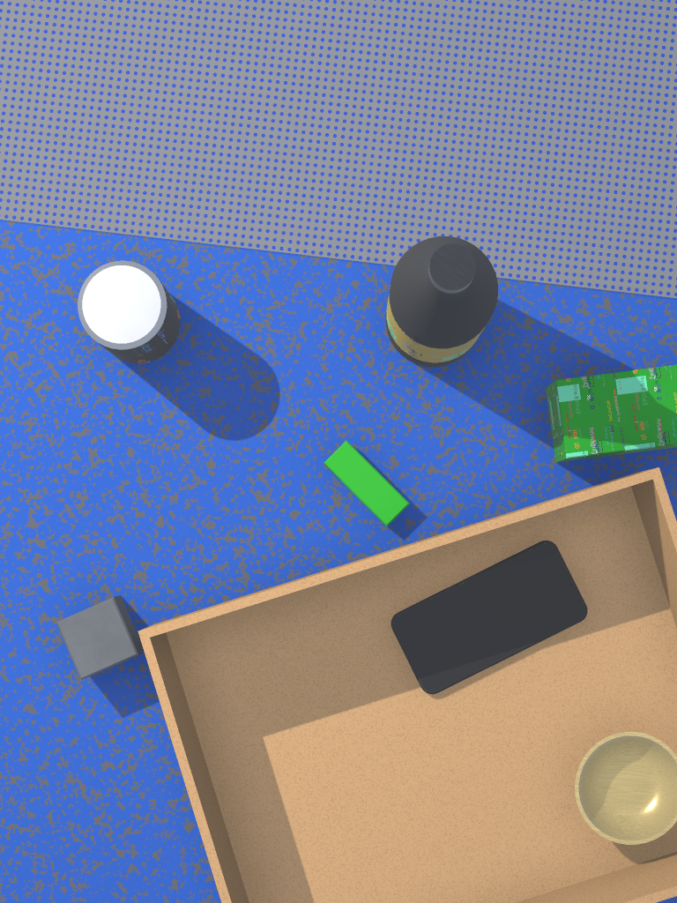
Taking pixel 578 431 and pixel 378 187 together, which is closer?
pixel 578 431

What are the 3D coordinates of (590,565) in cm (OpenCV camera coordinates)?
(19.9, 9.0, 154.1)

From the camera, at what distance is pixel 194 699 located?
5.046 feet

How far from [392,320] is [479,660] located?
11.35 inches

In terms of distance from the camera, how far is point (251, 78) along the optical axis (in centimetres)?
250.9

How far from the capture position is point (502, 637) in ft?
5.021

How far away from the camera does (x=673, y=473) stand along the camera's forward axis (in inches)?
60.89

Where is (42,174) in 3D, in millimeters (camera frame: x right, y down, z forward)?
(-380, -357, 2505)

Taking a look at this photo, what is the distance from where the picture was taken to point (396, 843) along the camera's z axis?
1.532 meters

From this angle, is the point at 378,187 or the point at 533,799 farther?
the point at 378,187

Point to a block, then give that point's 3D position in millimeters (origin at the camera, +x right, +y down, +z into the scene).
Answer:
(366,483), at (22, 25, 1528)

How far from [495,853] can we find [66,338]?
0.531 metres

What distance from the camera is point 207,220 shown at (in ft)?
8.205

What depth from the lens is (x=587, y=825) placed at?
60.29 inches

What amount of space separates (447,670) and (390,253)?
3.470 ft

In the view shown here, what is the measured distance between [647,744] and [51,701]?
0.469 metres

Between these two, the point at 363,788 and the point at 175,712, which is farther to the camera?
the point at 363,788

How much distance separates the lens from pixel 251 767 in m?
1.535

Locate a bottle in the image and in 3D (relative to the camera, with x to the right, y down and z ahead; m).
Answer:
[440,301], at (0.069, -0.101, 1.311)
